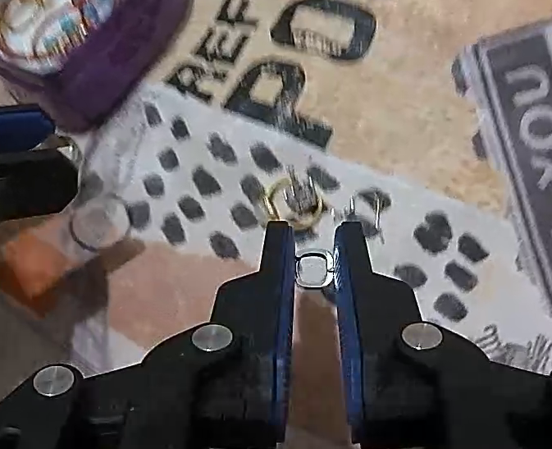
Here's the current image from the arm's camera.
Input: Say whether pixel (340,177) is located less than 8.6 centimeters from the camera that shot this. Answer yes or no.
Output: No
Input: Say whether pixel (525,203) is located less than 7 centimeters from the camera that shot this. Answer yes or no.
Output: No
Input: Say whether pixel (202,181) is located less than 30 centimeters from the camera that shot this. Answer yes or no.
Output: Yes
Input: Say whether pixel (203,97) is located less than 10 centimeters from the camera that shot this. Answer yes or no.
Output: No
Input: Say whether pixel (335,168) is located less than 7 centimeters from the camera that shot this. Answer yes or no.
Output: No
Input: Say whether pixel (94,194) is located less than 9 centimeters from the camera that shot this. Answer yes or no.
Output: No
